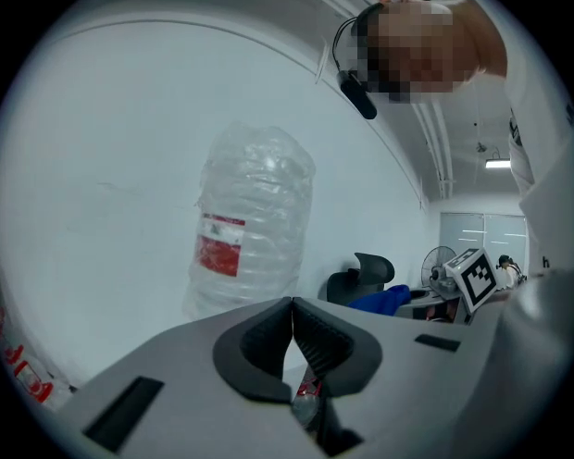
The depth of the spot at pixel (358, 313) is 7 cm.
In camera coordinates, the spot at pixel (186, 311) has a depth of 25 cm.
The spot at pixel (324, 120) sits 62 cm from the camera.
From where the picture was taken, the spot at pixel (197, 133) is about 36 cm away.
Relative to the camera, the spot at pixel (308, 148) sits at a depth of 58 cm.
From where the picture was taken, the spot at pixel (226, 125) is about 40 cm away.
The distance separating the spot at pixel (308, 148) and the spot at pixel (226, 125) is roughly 36 cm.
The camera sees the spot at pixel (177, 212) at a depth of 35 cm.
